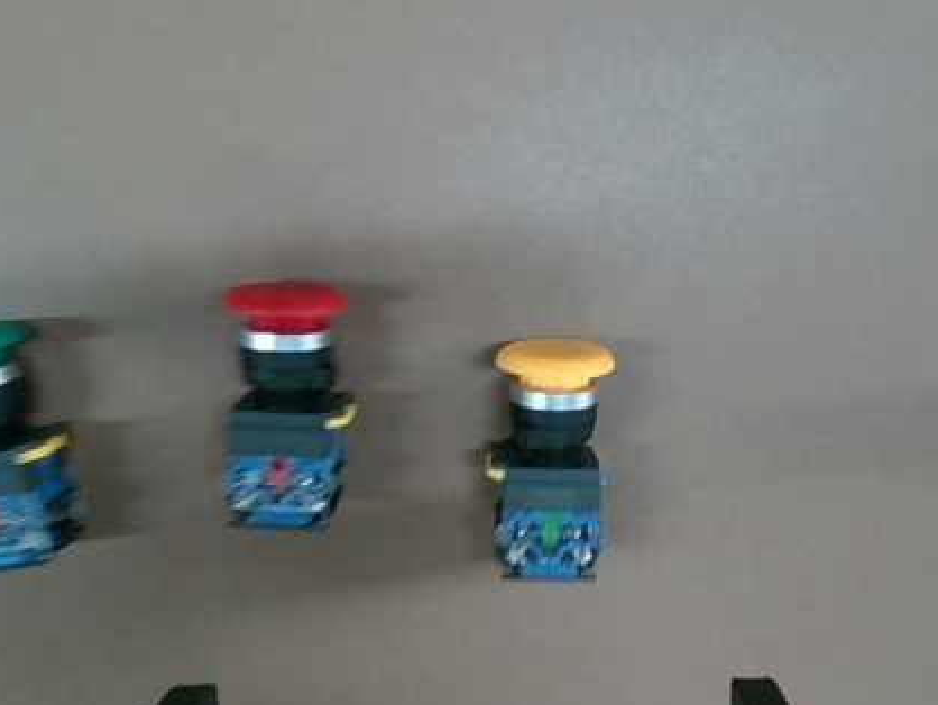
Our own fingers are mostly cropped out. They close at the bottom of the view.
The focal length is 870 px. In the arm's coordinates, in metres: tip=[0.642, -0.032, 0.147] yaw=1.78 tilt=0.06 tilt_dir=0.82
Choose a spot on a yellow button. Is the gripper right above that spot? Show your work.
Yellow button: at (544, 364)
Going straight down, the gripper lands at: (483, 472)
Error right in the image ≈ 0.021 m
Error up in the image ≈ 0.044 m
Image right, in the arm's axes = (cos(yaw), sin(yaw)) = (cos(1.78), sin(1.78)) = (-0.208, 0.978)
Image up, in the arm's axes = (-sin(yaw), cos(yaw)) = (-0.978, -0.208)
Move = error right × image right + error up × image up = 0.021 × (-0.208, 0.978) + 0.044 × (-0.978, -0.208) = (-0.047, 0.011) m
Target = tip + move = (0.642, -0.032) + (-0.047, 0.011) = (0.595, -0.021) m
Distance to move = √((-0.047)² + 0.011²) = 0.048 m
Lined up (within 0.02 m)? 0.048 ≥ 0.02, so no
